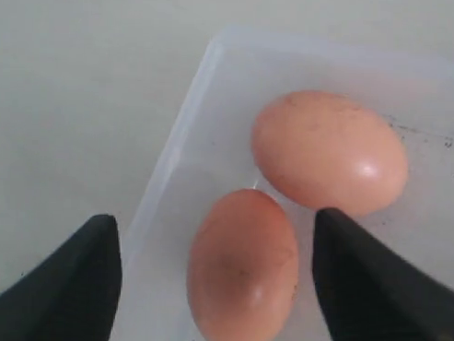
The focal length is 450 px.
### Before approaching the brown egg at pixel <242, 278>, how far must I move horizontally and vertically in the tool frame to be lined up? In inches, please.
Right 0.4 in, down 1.2 in

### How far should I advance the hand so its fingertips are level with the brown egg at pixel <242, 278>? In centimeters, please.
2.5 cm

